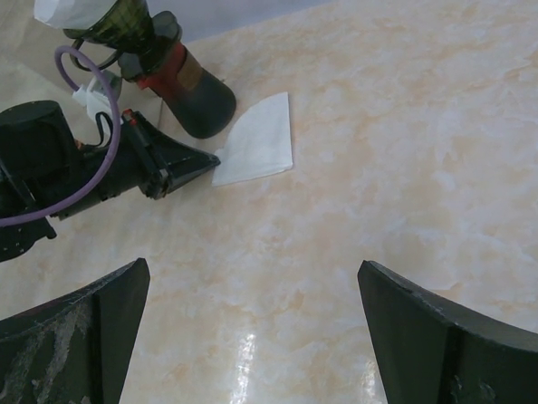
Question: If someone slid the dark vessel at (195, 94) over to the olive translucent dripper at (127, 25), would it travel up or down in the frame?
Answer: Up.

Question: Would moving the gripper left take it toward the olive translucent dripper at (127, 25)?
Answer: Yes.

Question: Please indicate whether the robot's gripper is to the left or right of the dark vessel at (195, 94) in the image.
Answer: Right.

